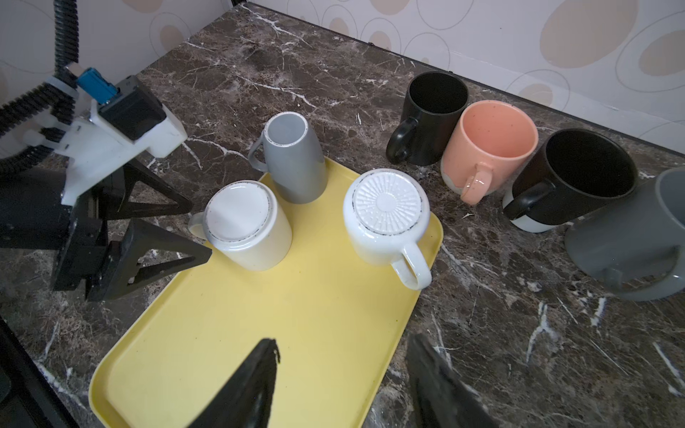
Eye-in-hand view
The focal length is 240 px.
Along the viewing direction, how far away is the black mug at (436, 97) (cm)? Digits only.
Answer:
35.4
Along the viewing direction, how far away is the small white mug at (243, 223) (cm)? Digits only.
Answer:
25.7
Along the viewing direction, how far away is the small grey mug at (293, 155) (cm)? Digits only.
Answer:
27.8
Along the viewing direction, how far away is the yellow tray at (331, 305) (cm)? Digits only.
Answer:
29.2
check: width of the small grey mug at (293, 155) < 18 cm?
Answer:
Yes.
how far apart the small white mug at (243, 223) and the black mug at (436, 97)
Give it in cm. Digits only.
Answer:
31.4
